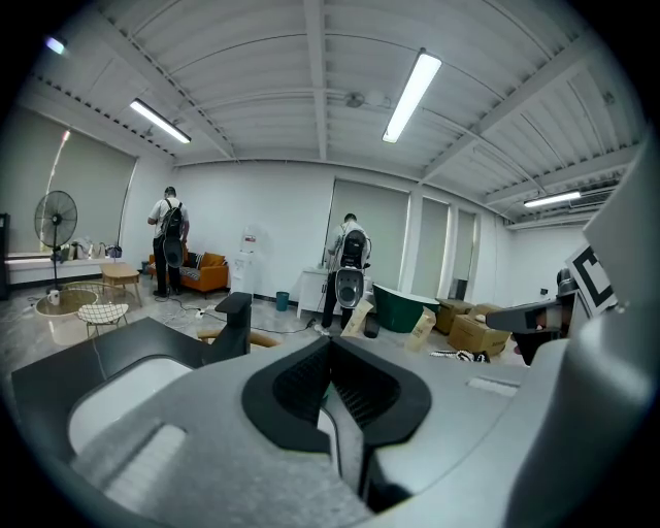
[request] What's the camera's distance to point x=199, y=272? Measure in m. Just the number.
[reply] 2.2
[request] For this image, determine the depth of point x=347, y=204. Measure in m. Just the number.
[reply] 3.0
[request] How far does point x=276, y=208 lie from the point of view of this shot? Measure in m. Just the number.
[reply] 2.8
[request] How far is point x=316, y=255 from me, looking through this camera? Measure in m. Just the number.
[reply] 2.9
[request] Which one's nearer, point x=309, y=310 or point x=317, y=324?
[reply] point x=317, y=324
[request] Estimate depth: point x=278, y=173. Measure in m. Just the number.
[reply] 2.8
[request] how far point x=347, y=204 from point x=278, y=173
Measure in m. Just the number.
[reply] 1.5
